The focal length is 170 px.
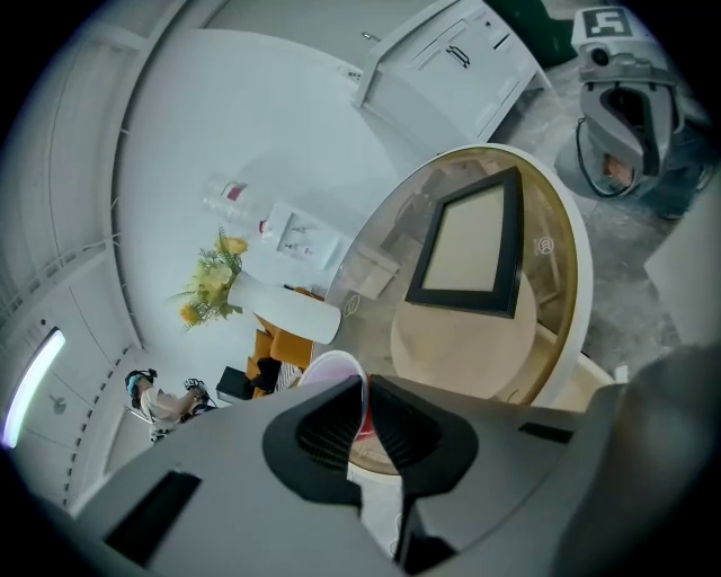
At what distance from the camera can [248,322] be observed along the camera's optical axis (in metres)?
1.55

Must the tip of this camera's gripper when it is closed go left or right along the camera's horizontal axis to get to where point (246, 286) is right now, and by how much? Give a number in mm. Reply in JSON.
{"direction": "left", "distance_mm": 238}

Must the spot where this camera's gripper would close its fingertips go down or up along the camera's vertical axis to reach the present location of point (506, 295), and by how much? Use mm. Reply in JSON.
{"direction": "up", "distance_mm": 50}

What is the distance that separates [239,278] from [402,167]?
1176 millimetres

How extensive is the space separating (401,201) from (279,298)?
366 mm

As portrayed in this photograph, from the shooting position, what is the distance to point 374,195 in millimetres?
1067

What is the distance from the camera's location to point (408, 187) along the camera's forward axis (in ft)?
1.25

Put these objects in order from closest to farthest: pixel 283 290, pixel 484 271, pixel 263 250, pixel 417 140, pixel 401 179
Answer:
pixel 484 271
pixel 283 290
pixel 417 140
pixel 401 179
pixel 263 250

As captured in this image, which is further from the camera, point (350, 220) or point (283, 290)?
point (350, 220)

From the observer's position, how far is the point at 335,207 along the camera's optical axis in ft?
3.54

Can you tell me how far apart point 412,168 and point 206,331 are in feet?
8.53

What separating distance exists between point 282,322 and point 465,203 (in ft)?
1.21

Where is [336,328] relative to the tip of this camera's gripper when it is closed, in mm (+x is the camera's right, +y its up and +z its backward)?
(-68, -30, -259)

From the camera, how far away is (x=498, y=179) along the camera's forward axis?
13.1cm

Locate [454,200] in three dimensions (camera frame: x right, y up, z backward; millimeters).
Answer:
(114, 114, -183)

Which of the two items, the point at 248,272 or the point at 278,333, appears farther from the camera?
the point at 248,272

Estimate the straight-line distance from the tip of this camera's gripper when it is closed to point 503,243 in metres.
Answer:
0.14

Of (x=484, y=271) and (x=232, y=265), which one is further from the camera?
(x=232, y=265)

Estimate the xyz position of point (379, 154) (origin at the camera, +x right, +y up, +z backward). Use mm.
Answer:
(102, 879, -923)

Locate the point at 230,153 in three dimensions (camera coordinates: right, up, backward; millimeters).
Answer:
(-877, 909, -765)

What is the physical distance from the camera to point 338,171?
3.136 ft

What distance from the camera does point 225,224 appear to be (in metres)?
1.02

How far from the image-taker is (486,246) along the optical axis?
0.426 ft

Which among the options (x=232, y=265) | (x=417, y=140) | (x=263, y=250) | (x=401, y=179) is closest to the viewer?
(x=232, y=265)

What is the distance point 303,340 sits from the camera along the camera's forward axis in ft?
3.36

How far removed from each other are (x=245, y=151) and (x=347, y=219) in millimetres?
846

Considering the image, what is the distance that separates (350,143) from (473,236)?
114.4 cm
